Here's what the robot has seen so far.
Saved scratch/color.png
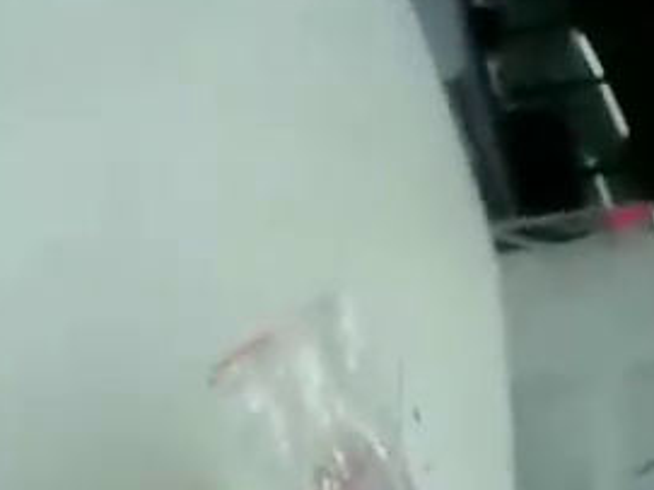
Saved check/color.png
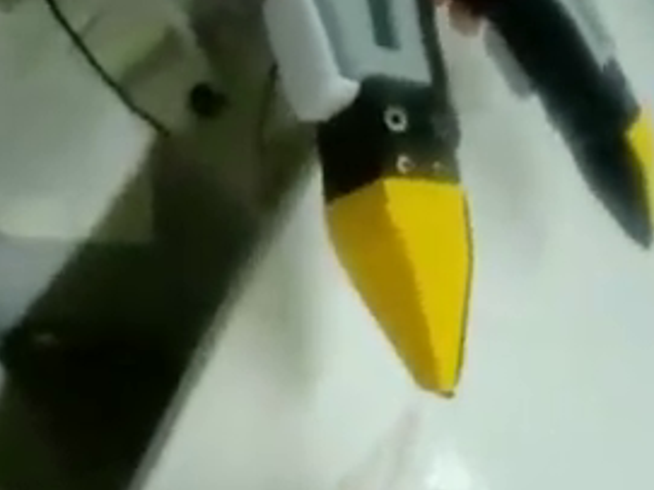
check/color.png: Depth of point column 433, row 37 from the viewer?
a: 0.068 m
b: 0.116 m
b
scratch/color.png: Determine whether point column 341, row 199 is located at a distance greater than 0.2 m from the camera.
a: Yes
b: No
a
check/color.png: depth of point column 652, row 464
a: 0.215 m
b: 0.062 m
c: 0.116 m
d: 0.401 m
a
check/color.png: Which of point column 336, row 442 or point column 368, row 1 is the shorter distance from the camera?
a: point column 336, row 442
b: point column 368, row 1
b
